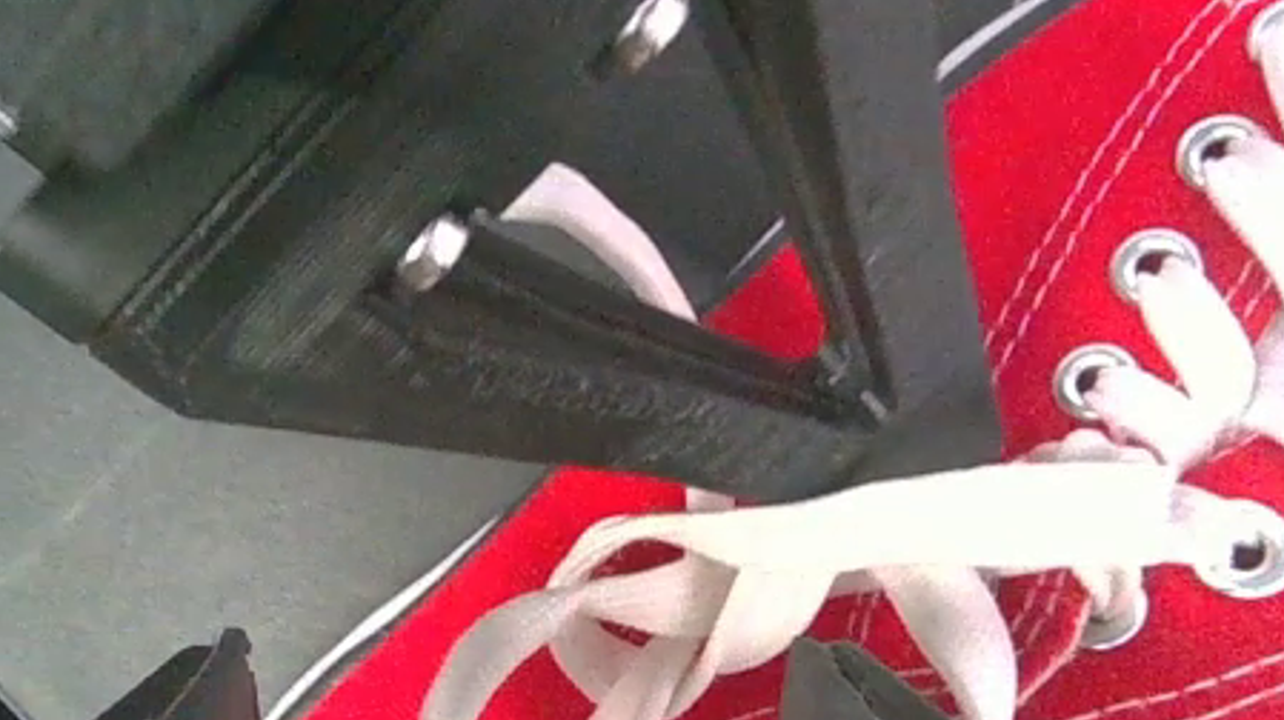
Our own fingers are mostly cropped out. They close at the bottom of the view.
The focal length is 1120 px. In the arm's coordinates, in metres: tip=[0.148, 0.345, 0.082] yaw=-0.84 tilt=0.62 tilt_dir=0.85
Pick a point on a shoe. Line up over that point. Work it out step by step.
Shoe: pixel (1136, 598)
Where the gripper would land: (533, 671)
Offset right in the image ≈ 0.062 m
Offset up in the image ≈ 0.006 m
Image right, in the arm's axes = (cos(yaw), sin(yaw)) = (cos(-0.84), sin(-0.84)) = (0.667, -0.745)
Image up, in the arm's axes = (-sin(yaw), cos(yaw)) = (0.745, 0.667)
Move = offset right × image right + offset up × image up = 0.062 × (0.667, -0.745) + 0.006 × (0.745, 0.667) = (0.046, -0.042) m
Target = tip + move = (0.148, 0.345) + (0.046, -0.042) = (0.194, 0.303) m
Length of the move = √(0.046² + (-0.042)²) = 0.062 m
Already lined up (within 0.02 m)? 0.062 ≥ 0.02, so no
